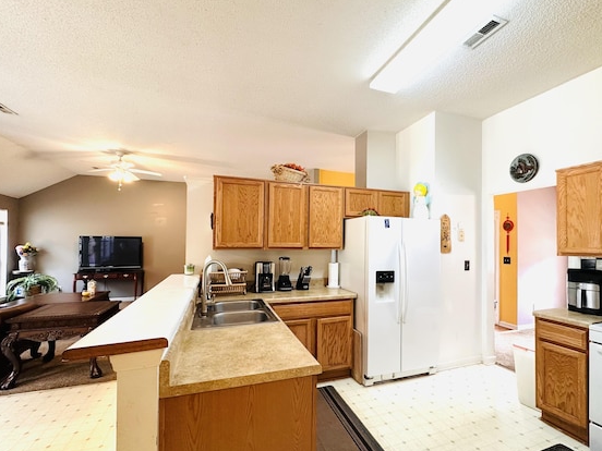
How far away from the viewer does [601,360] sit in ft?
5.59

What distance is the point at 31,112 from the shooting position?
352 centimetres

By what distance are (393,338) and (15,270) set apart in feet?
25.5

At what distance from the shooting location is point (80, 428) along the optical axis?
2.25 metres

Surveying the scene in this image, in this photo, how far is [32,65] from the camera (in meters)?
2.59

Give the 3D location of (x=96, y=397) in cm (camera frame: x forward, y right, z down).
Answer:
(273, -193, 164)

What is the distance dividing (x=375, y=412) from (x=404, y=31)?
2.97 m

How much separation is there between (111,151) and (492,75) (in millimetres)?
5508

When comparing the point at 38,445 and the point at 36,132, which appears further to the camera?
the point at 36,132

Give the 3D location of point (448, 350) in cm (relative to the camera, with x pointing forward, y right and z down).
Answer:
(315, 173, 146)

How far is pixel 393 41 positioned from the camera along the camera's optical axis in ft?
6.92

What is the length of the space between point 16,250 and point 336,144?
275 inches

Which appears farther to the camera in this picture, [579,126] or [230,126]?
[230,126]

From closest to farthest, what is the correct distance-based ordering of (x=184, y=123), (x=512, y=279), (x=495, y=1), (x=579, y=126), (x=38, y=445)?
(x=495, y=1)
(x=38, y=445)
(x=579, y=126)
(x=184, y=123)
(x=512, y=279)

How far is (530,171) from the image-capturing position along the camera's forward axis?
2.82 metres

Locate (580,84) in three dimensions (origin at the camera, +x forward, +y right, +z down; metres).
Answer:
(2.46, 2.50, -1.25)

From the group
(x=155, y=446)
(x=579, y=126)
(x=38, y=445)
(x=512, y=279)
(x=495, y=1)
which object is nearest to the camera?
(x=155, y=446)

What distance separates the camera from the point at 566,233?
7.33 feet

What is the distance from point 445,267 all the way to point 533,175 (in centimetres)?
128

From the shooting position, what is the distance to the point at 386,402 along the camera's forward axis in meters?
2.47

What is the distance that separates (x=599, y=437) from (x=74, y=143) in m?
6.68

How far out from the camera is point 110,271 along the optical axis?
674 cm
